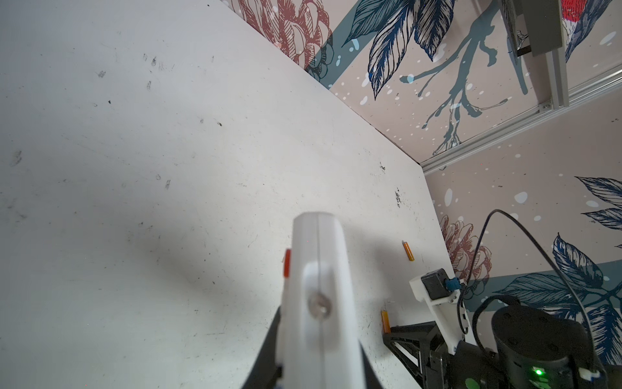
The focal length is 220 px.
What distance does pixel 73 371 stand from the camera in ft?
0.485

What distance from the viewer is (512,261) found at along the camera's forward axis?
2.133ft

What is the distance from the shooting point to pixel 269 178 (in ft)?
1.067

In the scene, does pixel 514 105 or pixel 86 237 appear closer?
pixel 86 237

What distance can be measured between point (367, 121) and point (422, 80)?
183 millimetres

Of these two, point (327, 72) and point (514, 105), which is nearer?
point (327, 72)

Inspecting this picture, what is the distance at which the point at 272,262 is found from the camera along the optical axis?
27.9 cm

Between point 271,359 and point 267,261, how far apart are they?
0.728 feet

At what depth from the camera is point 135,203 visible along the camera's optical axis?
20.5 centimetres

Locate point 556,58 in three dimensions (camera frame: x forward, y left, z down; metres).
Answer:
(0.516, -0.584, -0.290)

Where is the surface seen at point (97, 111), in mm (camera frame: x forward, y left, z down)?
(211, 205, -70)

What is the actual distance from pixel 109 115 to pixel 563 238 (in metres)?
0.970

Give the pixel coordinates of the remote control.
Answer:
(317, 249)

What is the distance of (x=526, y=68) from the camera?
59.2 cm

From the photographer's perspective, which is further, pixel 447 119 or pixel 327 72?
pixel 447 119

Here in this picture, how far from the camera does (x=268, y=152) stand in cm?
34.3

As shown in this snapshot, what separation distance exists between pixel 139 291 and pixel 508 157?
988mm

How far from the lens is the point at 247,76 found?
375 millimetres
